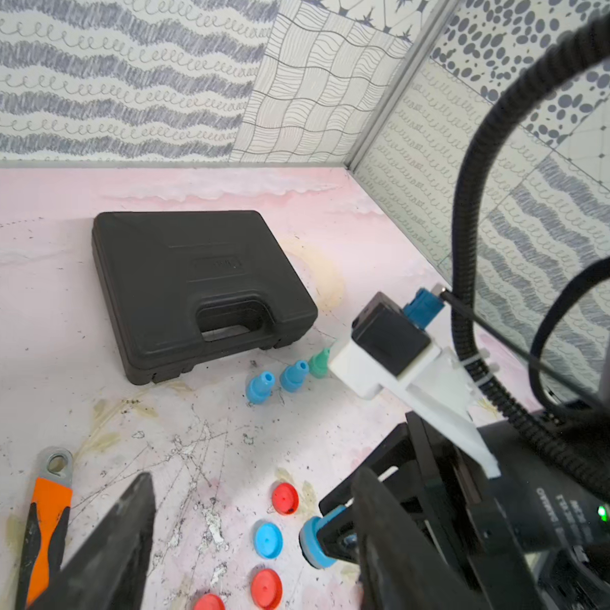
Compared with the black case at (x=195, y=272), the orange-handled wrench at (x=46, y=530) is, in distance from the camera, closer.
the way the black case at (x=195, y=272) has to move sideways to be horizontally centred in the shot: right.
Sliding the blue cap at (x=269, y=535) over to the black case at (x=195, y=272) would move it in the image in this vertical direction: up.
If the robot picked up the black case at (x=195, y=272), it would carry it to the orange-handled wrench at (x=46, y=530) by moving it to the left in the frame.
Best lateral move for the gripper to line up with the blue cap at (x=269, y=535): right.
